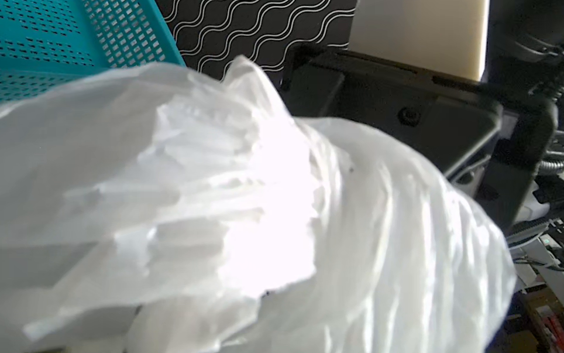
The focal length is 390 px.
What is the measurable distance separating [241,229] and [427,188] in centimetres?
5.0

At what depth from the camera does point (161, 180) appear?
0.062m

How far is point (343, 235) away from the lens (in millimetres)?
90

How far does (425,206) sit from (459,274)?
1.5 centimetres

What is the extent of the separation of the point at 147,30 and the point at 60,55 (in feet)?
0.392

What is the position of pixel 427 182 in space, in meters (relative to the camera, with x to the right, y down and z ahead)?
(0.031, 0.000, 0.102)

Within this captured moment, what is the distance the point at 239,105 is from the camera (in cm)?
7.2

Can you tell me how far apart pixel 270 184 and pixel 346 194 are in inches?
0.98

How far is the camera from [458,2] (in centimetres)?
14.9

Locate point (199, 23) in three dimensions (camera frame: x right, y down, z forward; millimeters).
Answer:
(-158, -281, 729)

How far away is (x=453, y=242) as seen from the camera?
10.3 cm

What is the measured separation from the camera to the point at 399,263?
9.6cm

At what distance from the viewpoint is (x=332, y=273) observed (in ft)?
0.289

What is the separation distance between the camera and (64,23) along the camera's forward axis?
459 millimetres

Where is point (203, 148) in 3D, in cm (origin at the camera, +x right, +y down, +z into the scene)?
(-1.3, -0.4, 6.5)

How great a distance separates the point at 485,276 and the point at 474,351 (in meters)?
0.015

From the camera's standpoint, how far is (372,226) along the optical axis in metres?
0.093
